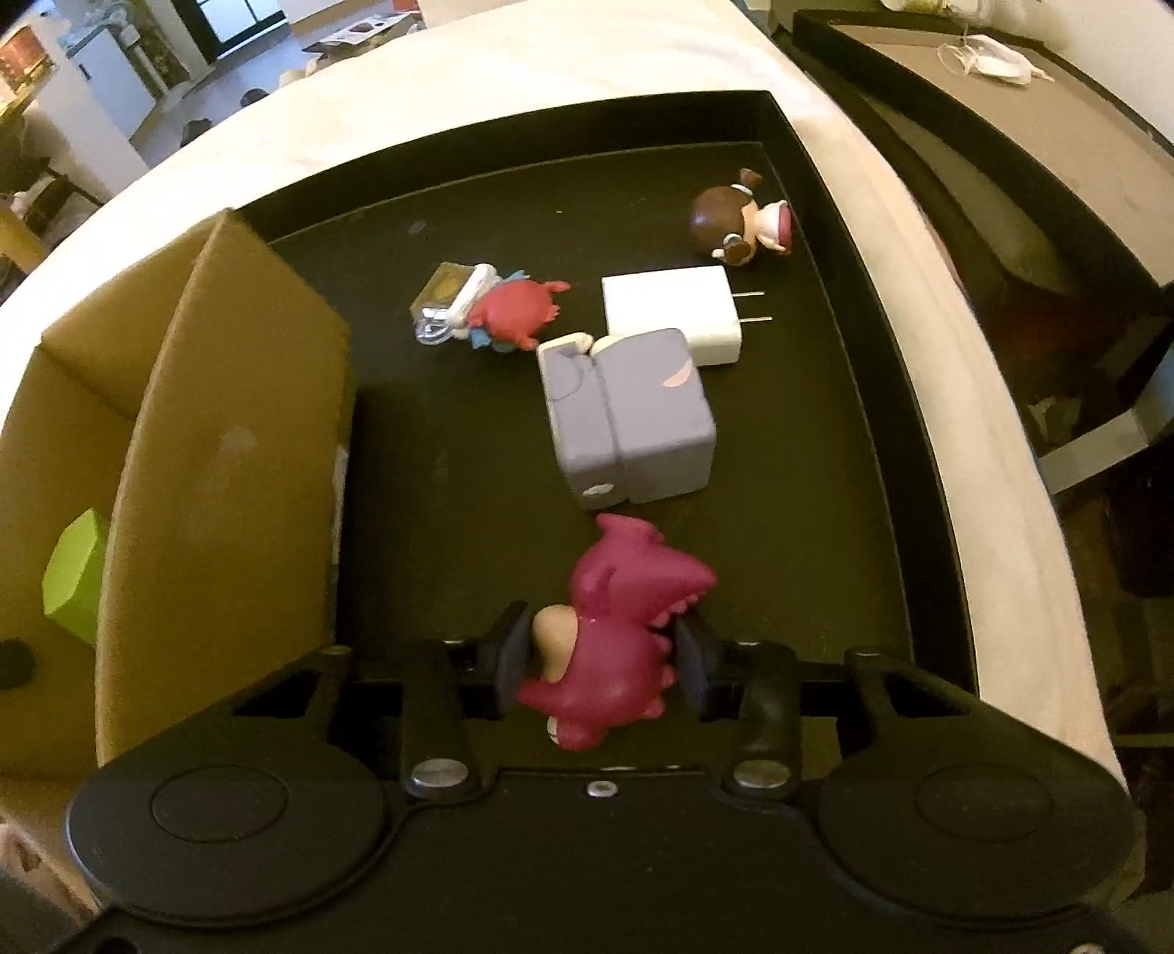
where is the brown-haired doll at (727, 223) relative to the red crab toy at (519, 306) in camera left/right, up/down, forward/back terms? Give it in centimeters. right: 7.6, then up: 3.6, then forward: 0.3
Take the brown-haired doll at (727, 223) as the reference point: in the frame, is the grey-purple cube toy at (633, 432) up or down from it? down
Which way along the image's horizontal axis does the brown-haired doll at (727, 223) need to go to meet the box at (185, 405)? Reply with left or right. left
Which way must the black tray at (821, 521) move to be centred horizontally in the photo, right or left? left
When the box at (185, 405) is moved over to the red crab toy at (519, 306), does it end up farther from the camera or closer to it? farther
